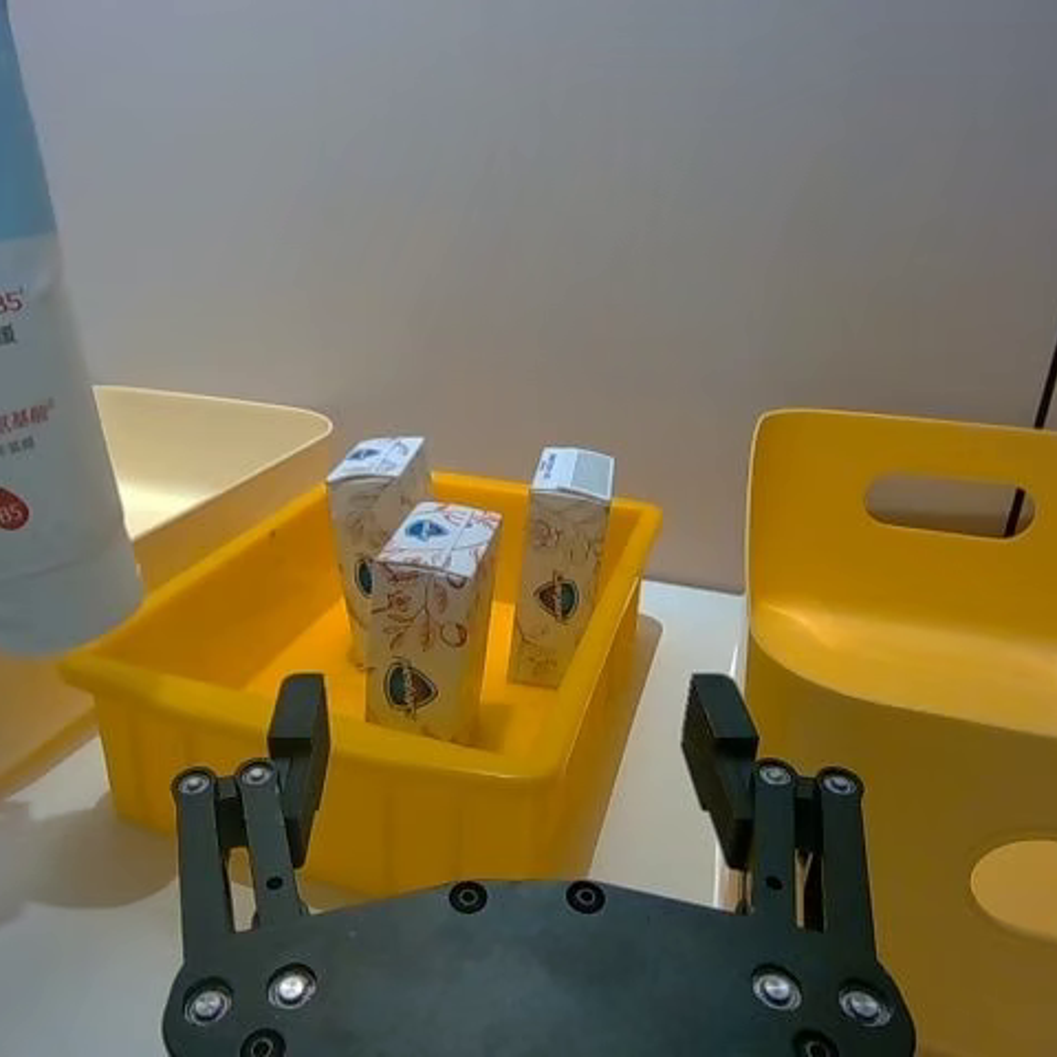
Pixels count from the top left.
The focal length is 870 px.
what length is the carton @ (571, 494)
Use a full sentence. At its longest, the carton @ (571, 494) measures roughly 11.1 centimeters.
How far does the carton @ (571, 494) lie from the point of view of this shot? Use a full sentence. The distance from the camera to the carton @ (571, 494) is 36.9 centimeters.
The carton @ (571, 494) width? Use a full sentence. A grasp on the carton @ (571, 494) requires a jaw opening of about 3.4 centimeters.
